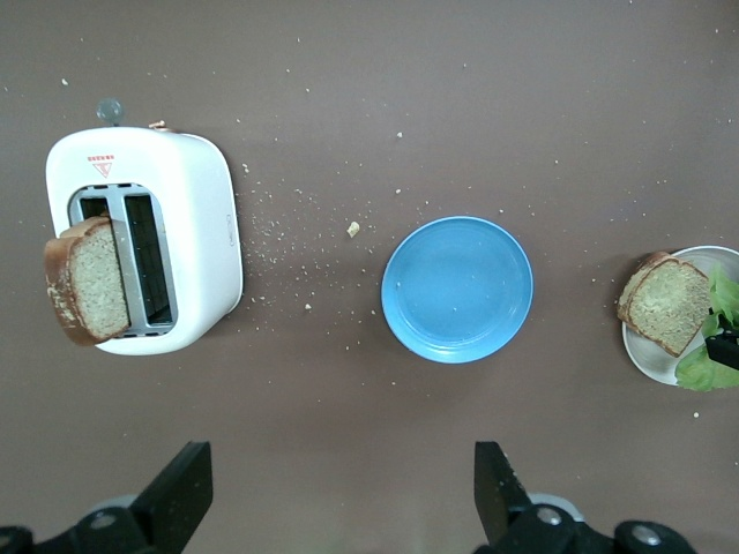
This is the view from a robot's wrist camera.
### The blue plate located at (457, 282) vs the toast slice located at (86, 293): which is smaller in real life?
toast slice

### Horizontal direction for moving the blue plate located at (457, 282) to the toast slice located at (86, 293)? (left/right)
left

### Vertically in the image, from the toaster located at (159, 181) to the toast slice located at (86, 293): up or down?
down

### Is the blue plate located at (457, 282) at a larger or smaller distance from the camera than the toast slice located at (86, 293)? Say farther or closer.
farther

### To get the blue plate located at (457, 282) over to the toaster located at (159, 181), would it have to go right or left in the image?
left

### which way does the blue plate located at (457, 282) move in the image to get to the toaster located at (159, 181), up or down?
up

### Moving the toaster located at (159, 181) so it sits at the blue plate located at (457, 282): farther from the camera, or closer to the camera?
farther

